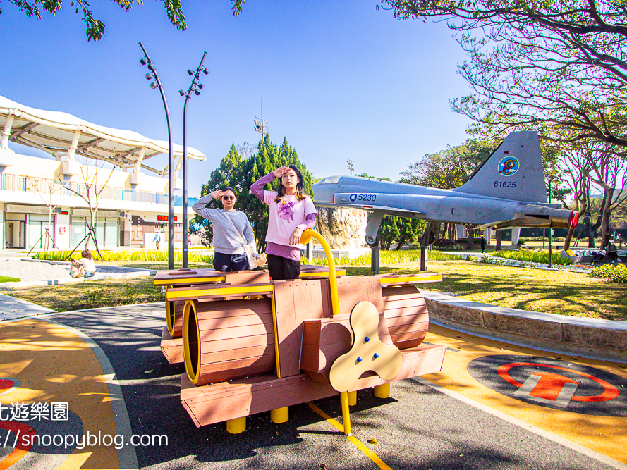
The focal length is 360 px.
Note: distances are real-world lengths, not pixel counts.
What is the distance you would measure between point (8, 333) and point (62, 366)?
2210 mm

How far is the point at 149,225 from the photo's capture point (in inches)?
1535

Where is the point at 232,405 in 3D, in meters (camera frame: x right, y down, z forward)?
(-0.56, 1.17, 2.42)

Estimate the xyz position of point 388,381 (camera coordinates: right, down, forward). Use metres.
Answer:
(0.59, 1.15, 2.80)

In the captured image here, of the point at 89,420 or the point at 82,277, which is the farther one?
the point at 82,277

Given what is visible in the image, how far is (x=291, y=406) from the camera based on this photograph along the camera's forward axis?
3305 mm

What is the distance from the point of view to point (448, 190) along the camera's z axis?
41.0 feet

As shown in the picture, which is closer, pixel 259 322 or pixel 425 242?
pixel 259 322

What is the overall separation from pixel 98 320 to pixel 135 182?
122 feet

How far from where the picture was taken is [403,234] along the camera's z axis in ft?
92.3

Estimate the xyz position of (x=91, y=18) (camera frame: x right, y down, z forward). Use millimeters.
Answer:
(-4131, -4020, 6455)

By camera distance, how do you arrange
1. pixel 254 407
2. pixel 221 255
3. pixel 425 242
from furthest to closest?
pixel 425 242 → pixel 221 255 → pixel 254 407

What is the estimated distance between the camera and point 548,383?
390 cm

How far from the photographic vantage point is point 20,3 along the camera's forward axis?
6.26 metres

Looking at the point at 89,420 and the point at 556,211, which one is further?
the point at 556,211

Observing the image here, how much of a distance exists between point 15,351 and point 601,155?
109ft

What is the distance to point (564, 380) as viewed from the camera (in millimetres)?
4021

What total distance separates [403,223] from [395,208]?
1619cm

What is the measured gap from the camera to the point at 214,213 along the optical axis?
531 cm

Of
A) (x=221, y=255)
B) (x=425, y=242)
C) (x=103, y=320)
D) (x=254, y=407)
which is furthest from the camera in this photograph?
(x=425, y=242)

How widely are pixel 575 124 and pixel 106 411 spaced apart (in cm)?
1376

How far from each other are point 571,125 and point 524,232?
225 feet

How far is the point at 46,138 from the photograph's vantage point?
33658 mm
